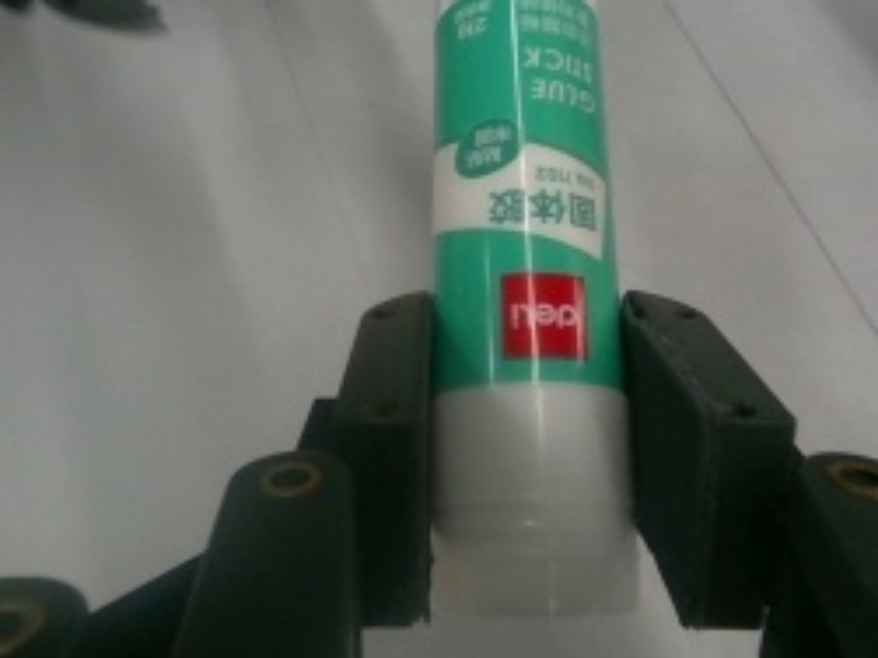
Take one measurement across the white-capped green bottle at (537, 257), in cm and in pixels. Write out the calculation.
Actual span: about 2.1 cm
Edges: (437, 262), (612, 254)
Span in pixels = sqrt((612 - 437)^2 + (262 - 254)^2) = 175 px
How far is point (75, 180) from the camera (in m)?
0.192
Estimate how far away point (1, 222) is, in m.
0.191
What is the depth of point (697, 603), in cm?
7.4
